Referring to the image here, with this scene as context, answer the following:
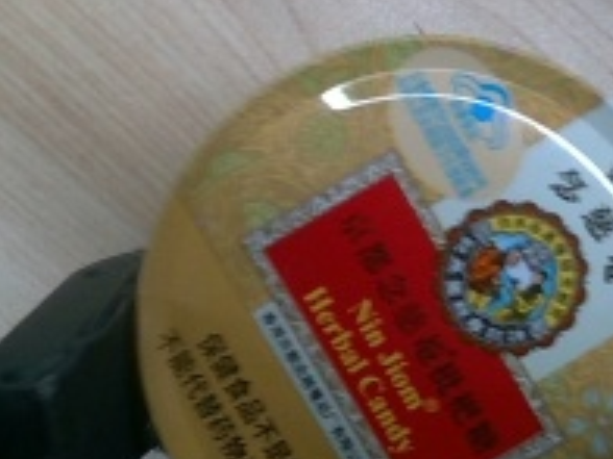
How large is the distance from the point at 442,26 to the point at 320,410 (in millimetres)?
61

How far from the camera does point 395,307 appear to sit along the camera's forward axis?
0.072 meters

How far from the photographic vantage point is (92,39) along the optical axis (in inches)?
4.20

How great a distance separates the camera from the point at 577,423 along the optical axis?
0.071m

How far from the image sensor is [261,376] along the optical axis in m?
0.074

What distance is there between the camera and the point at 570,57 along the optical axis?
3.96 inches

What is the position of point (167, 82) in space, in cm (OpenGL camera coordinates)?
(-2.1, 2.2, -10.6)

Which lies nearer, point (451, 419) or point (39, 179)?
point (451, 419)

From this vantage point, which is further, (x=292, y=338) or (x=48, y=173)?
(x=48, y=173)

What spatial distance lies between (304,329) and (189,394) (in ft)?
0.049

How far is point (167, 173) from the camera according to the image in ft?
0.347

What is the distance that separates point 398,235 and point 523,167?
15mm

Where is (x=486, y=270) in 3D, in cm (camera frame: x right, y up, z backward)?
(1.9, -0.4, -7.1)

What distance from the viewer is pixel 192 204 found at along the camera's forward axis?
7.4cm

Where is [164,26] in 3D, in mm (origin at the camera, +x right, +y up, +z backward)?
(-21, 31, -106)

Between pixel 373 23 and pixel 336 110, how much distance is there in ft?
0.121

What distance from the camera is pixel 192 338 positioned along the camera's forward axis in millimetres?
75

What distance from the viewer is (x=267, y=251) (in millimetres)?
73

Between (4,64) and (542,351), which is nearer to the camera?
(542,351)

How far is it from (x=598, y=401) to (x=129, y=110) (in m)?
0.078

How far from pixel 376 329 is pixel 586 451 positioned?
0.026m
